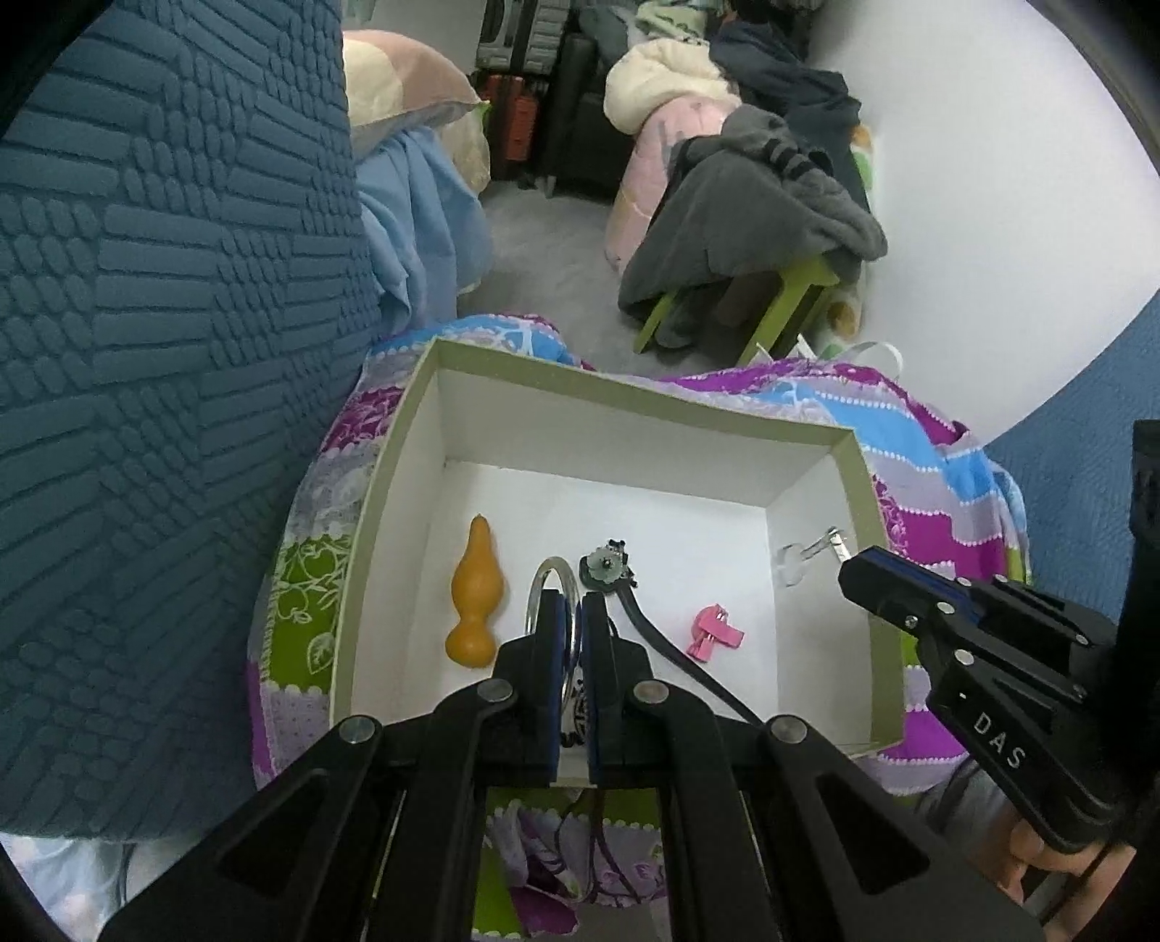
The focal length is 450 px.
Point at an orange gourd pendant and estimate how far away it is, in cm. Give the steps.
Location: (475, 591)
Edge pixels: (450, 588), (504, 595)
Size in the image = sqrt((504 - 450)**2 + (595 - 588)**2) = 54 px
Actual size ~ 3.0 cm
Distance = focal length * actual size / size in the image = 450 * 3.0 / 54 = 25.0 cm
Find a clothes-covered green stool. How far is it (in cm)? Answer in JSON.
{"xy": [762, 217], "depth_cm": 57.9}
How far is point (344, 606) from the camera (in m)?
0.135
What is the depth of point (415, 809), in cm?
4.8
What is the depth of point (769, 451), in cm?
24.1
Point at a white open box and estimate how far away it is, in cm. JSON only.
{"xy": [639, 428], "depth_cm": 23.5}
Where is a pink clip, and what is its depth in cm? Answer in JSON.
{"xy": [715, 635], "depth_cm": 25.7}
